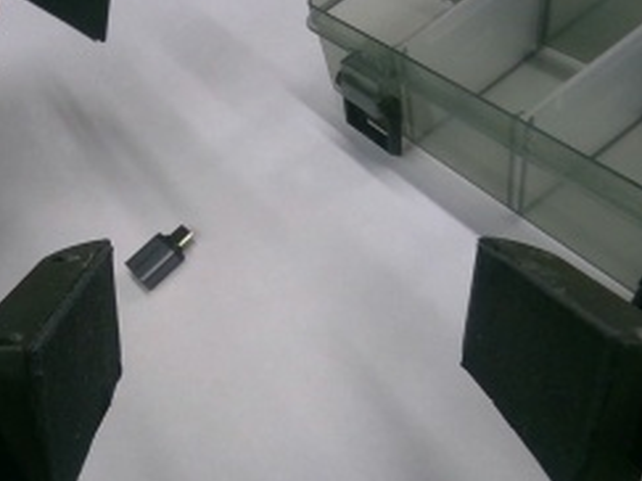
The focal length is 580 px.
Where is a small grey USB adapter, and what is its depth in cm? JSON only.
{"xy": [159, 257], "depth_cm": 21.1}
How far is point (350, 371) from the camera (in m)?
0.172
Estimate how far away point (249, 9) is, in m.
0.289
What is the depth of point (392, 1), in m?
0.221
